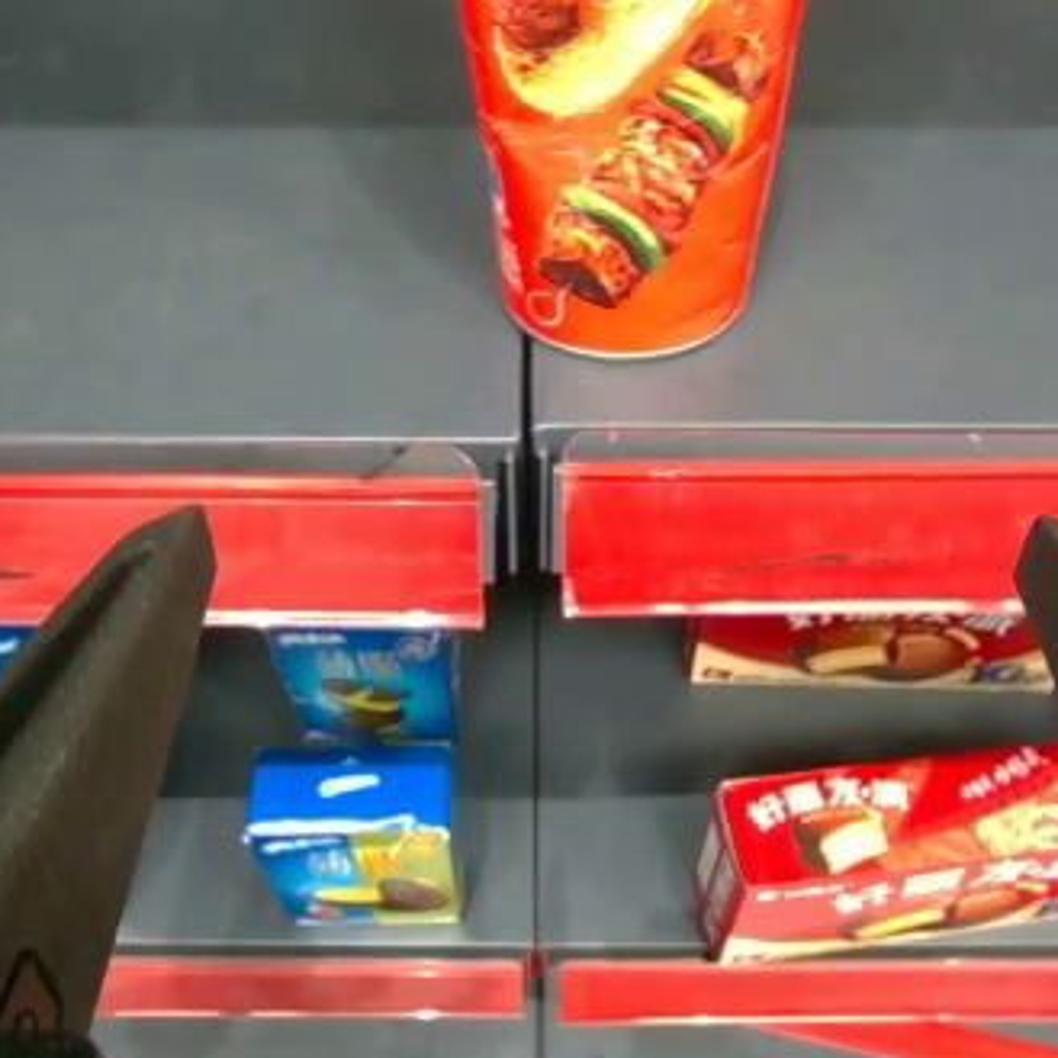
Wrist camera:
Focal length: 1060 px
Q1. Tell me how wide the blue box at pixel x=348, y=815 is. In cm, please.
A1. Approximately 8.7 centimetres.

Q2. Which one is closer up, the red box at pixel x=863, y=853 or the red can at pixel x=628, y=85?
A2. The red can.

